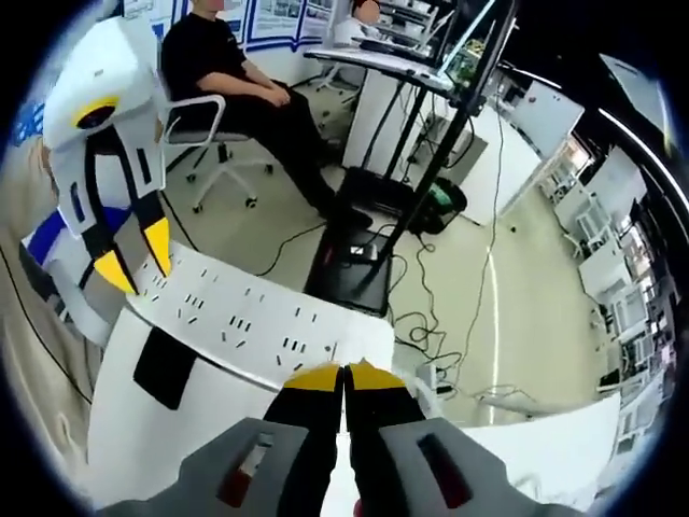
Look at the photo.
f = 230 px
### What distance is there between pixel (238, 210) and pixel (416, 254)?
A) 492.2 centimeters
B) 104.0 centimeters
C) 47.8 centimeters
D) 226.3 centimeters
B) 104.0 centimeters

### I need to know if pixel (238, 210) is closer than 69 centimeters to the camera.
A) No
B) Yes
A) No

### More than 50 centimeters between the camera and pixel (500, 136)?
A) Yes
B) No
A) Yes

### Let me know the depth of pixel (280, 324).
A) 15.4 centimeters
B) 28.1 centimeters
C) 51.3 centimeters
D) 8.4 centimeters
A) 15.4 centimeters

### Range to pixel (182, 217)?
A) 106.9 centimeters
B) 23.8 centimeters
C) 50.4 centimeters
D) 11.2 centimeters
A) 106.9 centimeters

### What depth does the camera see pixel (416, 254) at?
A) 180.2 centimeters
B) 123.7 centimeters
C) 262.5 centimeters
B) 123.7 centimeters

